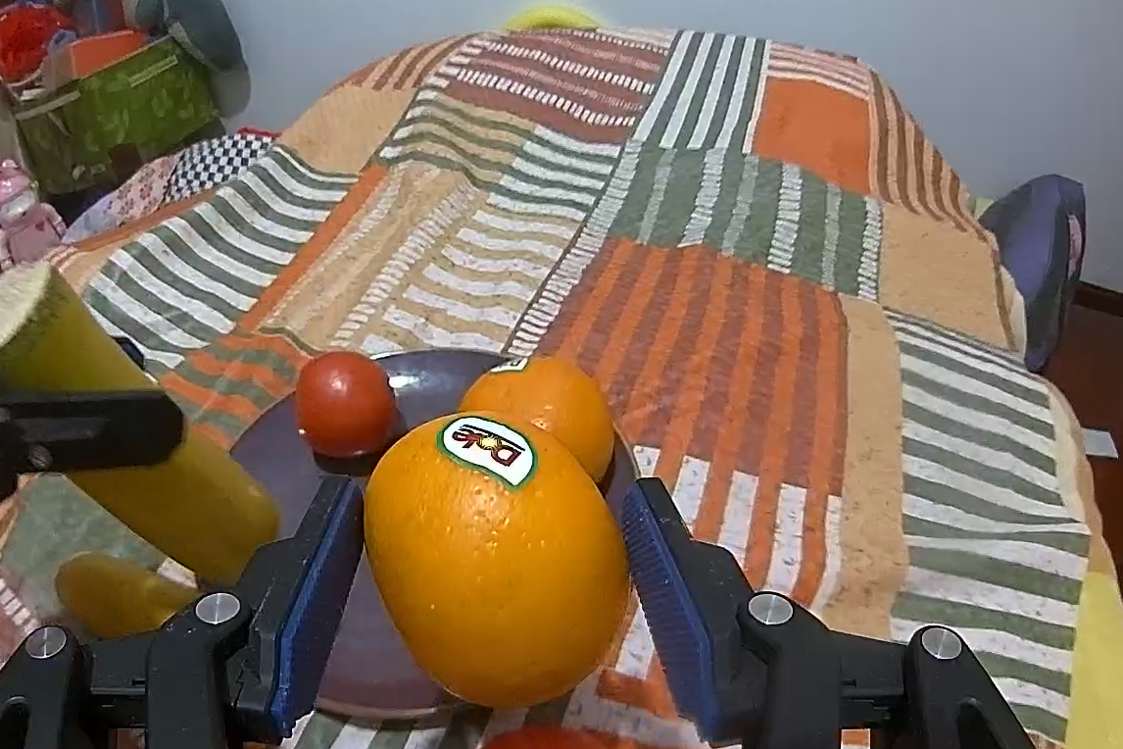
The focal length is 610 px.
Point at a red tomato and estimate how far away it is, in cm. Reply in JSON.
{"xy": [345, 405], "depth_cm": 26.2}
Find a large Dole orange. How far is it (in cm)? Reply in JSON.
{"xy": [497, 555], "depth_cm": 9.4}
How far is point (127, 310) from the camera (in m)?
0.374
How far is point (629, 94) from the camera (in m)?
0.533
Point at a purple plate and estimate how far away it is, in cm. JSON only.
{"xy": [371, 679], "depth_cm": 18.9}
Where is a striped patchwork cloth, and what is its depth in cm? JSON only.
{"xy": [726, 224], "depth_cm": 40.5}
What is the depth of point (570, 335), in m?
0.334
